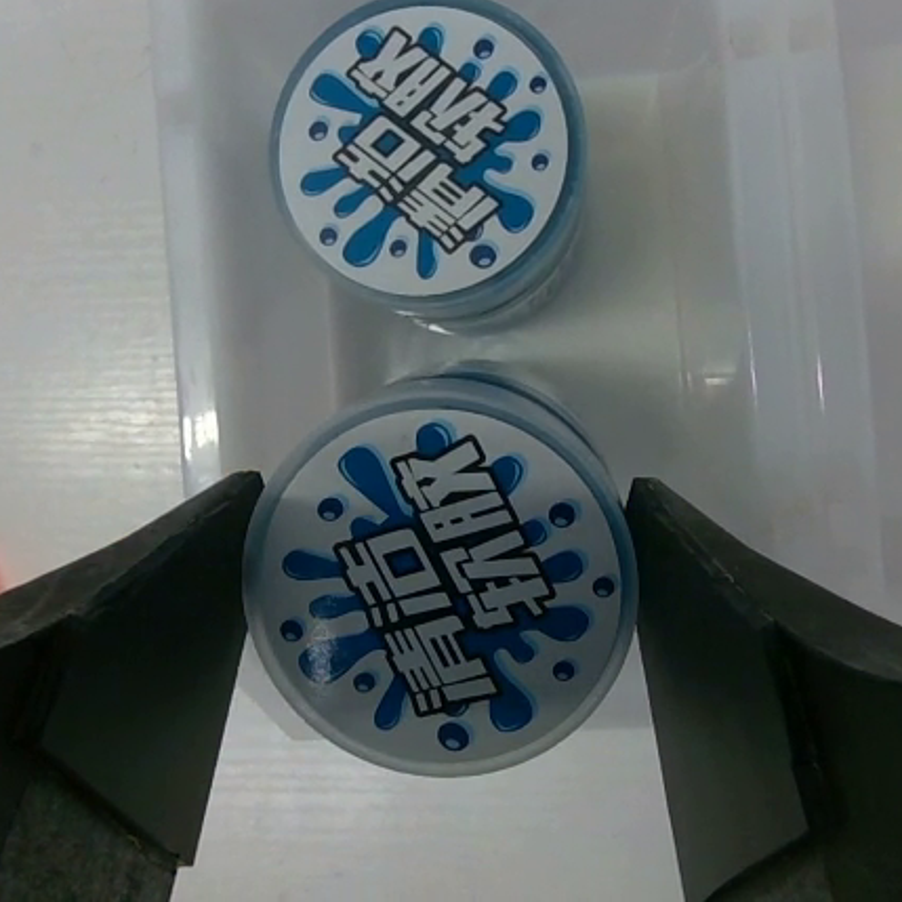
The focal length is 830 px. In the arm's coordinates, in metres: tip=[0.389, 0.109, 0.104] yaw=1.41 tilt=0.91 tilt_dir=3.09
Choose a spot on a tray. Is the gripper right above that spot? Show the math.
Tray: pixel (173, 209)
Going straight down, the gripper lands at: (442, 497)
Gap right in the picture ~ -0.057 m
Gap up in the picture ~ 0.056 m
Picture right, in the arm's axes = (cos(yaw), sin(yaw)) = (cos(1.41), sin(1.41)) = (0.160, 0.987)
Picture up, in the arm's axes = (-sin(yaw), cos(yaw)) = (-0.987, 0.160)
Move = gap right * picture right + gap up * picture up = -0.057 * (0.160, 0.987) + 0.056 * (-0.987, 0.160) = (-0.064, -0.047) m
New position = tip + move = (0.389, 0.109) + (-0.064, -0.047) = (0.325, 0.062) m
Distance to move = sqrt((-0.064)**2 + (-0.047)**2) = 0.079 m
Lined up (within 0.02 m)? 0.079 >= 0.02, so no
